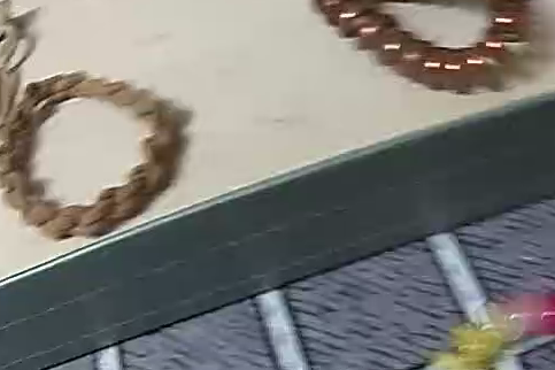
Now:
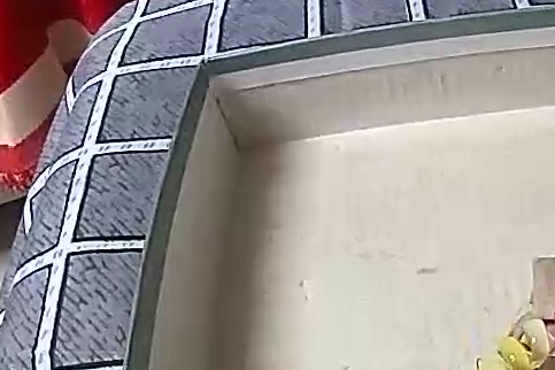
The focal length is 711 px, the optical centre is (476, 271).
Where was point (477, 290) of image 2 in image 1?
out of view
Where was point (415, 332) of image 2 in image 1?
out of view
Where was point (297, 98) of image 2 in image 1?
out of view
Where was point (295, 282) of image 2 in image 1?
out of view
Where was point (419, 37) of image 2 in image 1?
out of view
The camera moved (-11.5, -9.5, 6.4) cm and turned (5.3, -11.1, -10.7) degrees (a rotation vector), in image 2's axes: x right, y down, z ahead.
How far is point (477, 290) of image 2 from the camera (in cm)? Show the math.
Same point in image 1: out of view, so can't triangulate
Depth by eye ≈ 17.2 cm
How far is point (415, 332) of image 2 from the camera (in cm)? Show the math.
Same point in image 1: out of view, so can't triangulate
Depth by eye ≈ 16.6 cm
